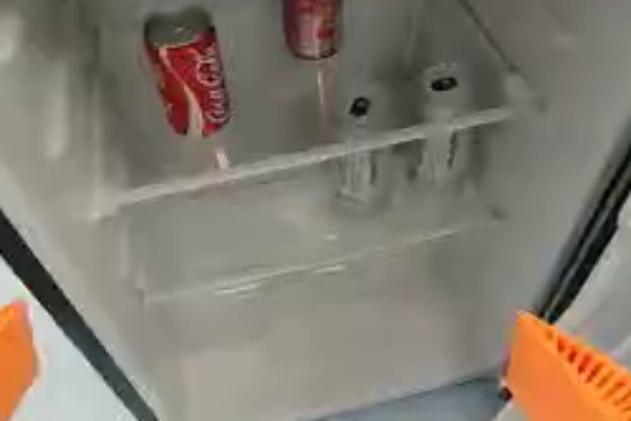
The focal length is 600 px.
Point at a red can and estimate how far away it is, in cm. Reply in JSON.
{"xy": [185, 56], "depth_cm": 47.5}
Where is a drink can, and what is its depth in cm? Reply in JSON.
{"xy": [442, 86], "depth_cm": 59.2}
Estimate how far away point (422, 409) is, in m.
0.77
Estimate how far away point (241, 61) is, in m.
0.73
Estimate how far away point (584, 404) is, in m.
0.14
